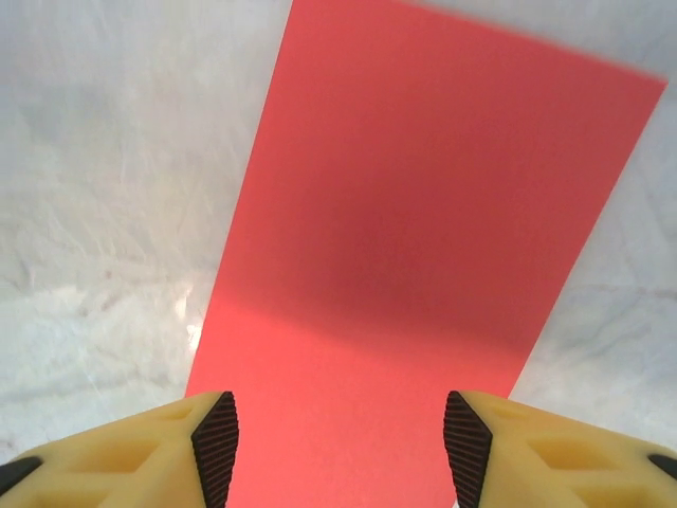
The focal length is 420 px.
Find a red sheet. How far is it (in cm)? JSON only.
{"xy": [440, 153], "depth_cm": 11.5}
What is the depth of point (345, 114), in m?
0.118
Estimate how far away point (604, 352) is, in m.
0.117
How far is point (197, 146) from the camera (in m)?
0.128
